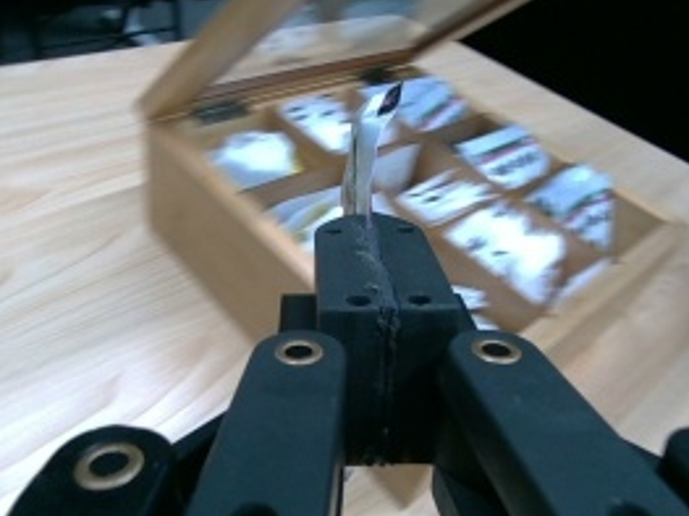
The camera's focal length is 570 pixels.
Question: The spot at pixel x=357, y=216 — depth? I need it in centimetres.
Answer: about 13.4 centimetres

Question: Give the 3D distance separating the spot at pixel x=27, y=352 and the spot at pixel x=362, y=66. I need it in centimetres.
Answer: about 28.3 centimetres

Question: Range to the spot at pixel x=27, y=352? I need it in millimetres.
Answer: about 271 millimetres

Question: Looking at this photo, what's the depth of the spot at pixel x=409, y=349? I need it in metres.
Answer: about 0.086 metres

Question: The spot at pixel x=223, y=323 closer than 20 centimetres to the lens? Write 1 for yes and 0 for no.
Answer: 0

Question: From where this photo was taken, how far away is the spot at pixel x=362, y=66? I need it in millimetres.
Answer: about 408 millimetres

